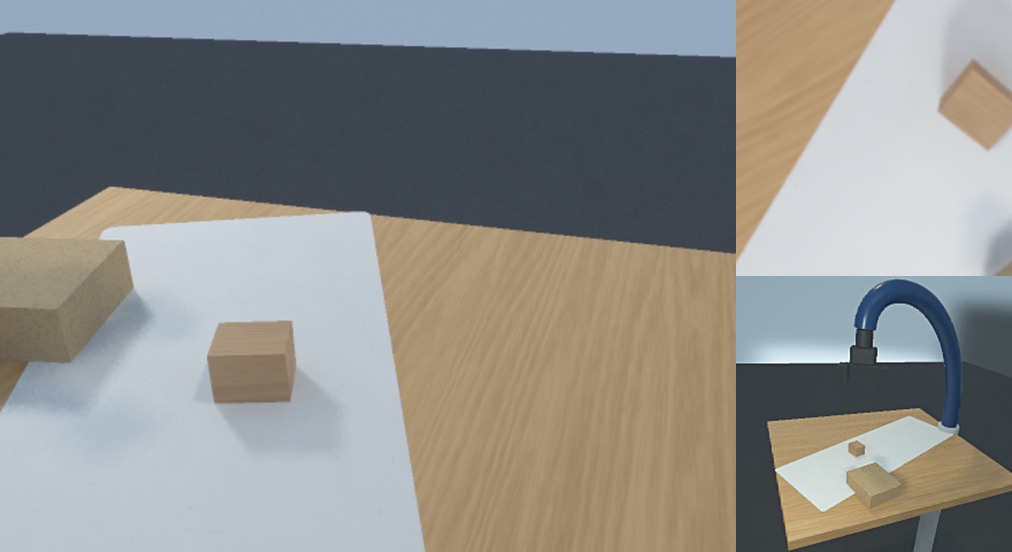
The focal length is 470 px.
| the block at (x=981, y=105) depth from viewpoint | 30.6 centimeters. |
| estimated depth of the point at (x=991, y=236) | 37.7 centimeters. |
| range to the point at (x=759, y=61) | 36.0 centimeters. |
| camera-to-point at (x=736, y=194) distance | 40.4 centimeters. |
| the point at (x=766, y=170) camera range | 39.1 centimeters. |
